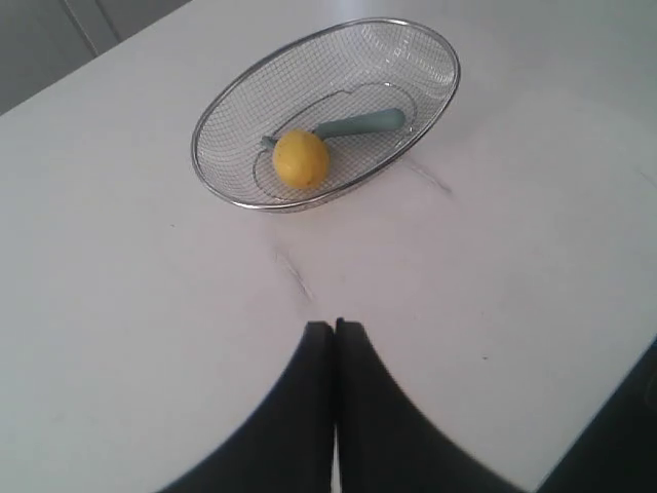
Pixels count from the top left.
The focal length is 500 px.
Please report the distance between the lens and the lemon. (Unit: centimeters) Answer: 49.9
